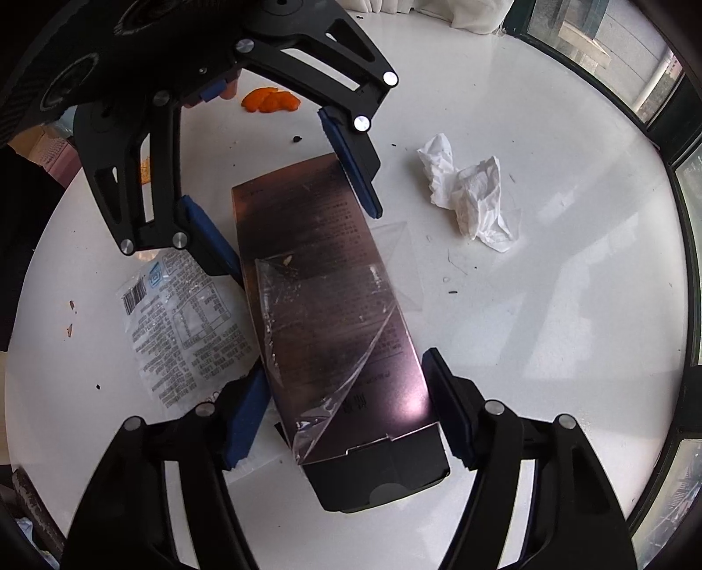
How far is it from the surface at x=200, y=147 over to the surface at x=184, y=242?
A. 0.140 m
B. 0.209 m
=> A
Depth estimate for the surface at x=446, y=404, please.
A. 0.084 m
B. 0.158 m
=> A
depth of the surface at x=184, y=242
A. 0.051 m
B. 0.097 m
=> B
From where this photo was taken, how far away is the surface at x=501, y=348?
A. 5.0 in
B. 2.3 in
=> A
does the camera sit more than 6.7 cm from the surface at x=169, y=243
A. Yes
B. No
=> A
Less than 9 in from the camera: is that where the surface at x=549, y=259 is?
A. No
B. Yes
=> B
